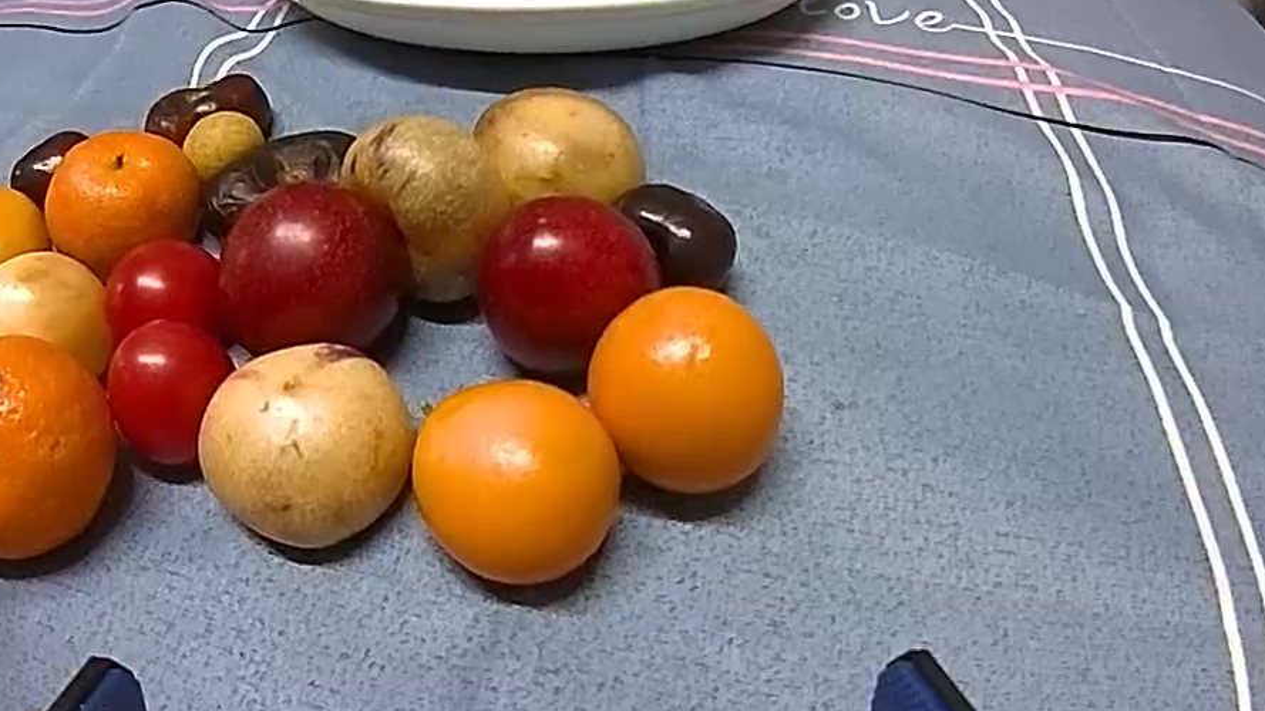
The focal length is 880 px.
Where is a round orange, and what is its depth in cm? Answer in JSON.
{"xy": [13, 444], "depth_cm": 14.6}
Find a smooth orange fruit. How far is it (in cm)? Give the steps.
Position in the image: (685, 380)
Opposite edges: (637, 302), (743, 478)
Size in pixels = √((743 − 637)² + (478 − 302)²) = 205 px
Physical size ≈ 3.7 cm
Depth = focal length × physical size / size in pixels = 880 × 3.7 / 205 = 15.9 cm
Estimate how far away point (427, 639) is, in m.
0.151
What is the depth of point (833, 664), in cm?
14.2
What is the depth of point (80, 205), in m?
0.202
